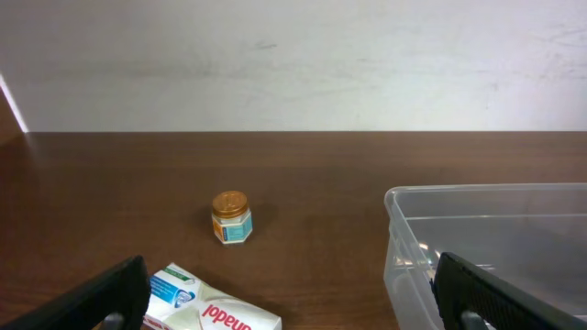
Question: Which side of the jar is its far side from the gripper, left or right, as the camera sees it? Answer in JSON.
Answer: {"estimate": "left"}

Question: If this picture were projected onto a screen, which side would the white toothpaste box seen at [190, 306] be on for the audience in front: left or right? Answer in JSON.
Answer: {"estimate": "left"}

Question: To close the horizontal gap between the jar and the gripper by moving only the gripper, should it be shifted right or left? Answer in JSON.
Answer: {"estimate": "left"}

